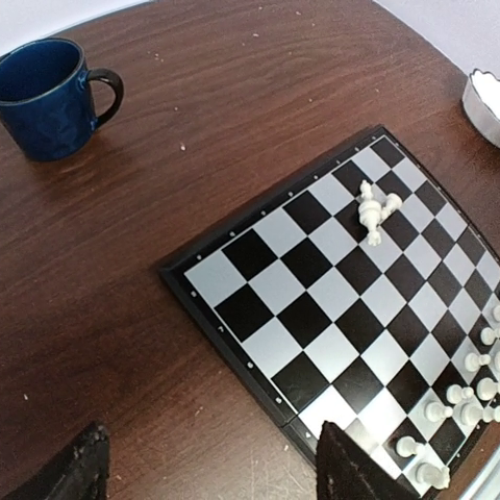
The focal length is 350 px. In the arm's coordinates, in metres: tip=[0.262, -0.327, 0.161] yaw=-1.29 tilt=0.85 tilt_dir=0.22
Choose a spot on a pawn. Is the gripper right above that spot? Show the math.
Pawn: at (407, 447)
Where the gripper would land: (198, 421)
Offset right in the picture ≈ 0.153 m
Offset up in the picture ≈ -0.031 m
Picture right, in the arm's axes = (cos(yaw), sin(yaw)) = (cos(-1.29), sin(-1.29)) = (0.277, -0.961)
Picture up, in the arm's axes = (-sin(yaw), cos(yaw)) = (0.961, 0.277)
Move = offset right · picture right + offset up · picture up = 0.153 · (0.277, -0.961) + (-0.031) · (0.961, 0.277) = (0.013, -0.156) m
Target = tip + move = (0.262, -0.327) + (0.013, -0.156) = (0.275, -0.483) m
Length of the move = √(0.013² + (-0.156)²) = 0.157 m
Lined up (within 0.02 m)? 0.157 ≥ 0.02, so no
